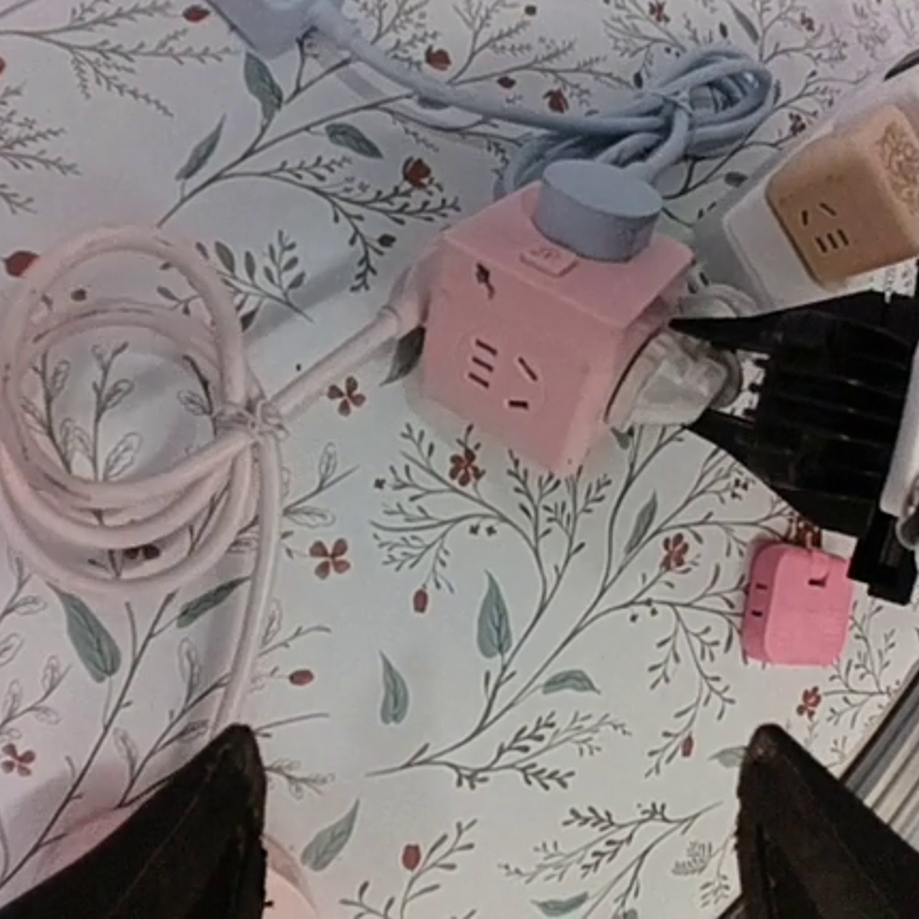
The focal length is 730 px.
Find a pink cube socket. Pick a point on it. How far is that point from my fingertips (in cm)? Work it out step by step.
Where the fingertips would meet: at (503, 772), depth ≈ 9.3 cm
Pink cube socket: at (538, 328), depth ≈ 20.1 cm
Ahead = object depth - fingertip depth = 20.1 - 9.3 = 10.8 cm
Right of the fingertips ≈ 1.0 cm
Down from the fingertips ≈ -7.1 cm
Total distance = √(ahead² + right² + down²) = √(10.8² + 1.0² + (-7.1)²) = 13.0 cm
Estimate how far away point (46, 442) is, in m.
0.196
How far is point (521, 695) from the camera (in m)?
0.261
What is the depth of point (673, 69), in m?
0.332
